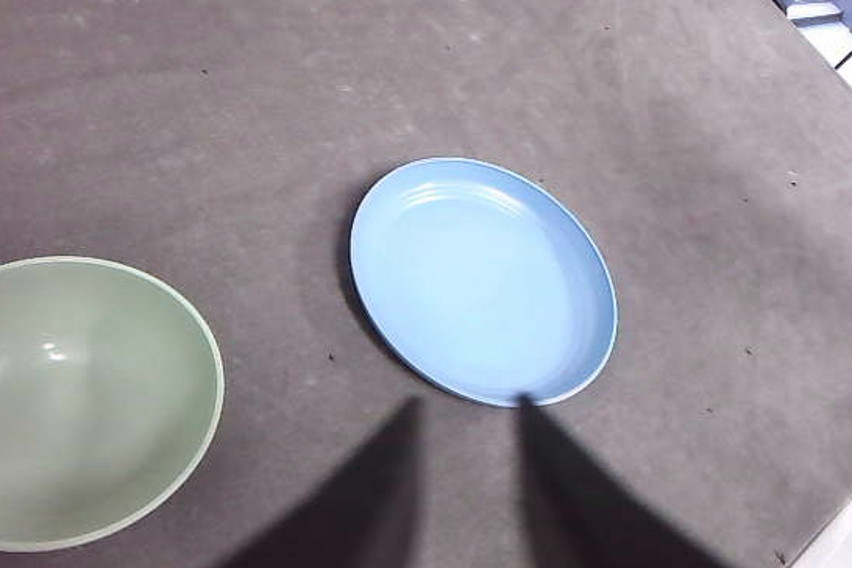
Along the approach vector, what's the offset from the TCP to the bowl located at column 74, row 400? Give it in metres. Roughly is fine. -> 0.21 m
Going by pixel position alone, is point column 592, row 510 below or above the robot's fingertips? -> below
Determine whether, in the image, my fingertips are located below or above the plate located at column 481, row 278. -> below
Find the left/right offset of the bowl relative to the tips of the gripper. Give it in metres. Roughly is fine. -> left by 0.20 m
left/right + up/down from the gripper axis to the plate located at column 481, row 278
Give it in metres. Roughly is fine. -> right by 0.01 m and down by 0.13 m
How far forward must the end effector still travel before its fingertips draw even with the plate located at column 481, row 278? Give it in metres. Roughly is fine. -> 0.36 m
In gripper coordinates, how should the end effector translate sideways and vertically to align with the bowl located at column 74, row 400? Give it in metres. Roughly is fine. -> left by 0.20 m and down by 0.13 m
